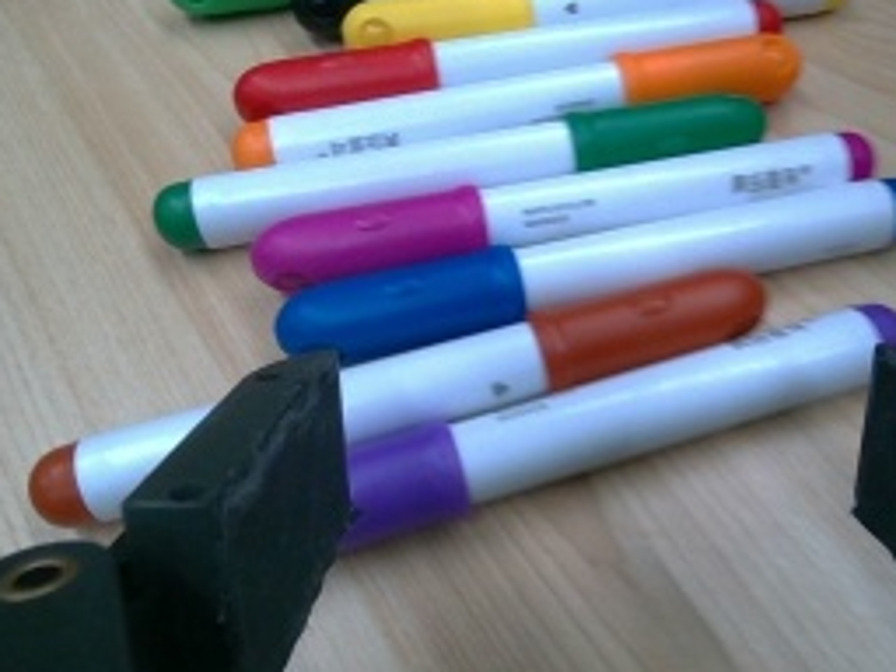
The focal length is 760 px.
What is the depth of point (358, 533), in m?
0.125
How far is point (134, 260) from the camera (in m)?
0.164
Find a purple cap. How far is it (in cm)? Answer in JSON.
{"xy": [407, 481], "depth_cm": 12.5}
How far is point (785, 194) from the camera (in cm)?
16.4
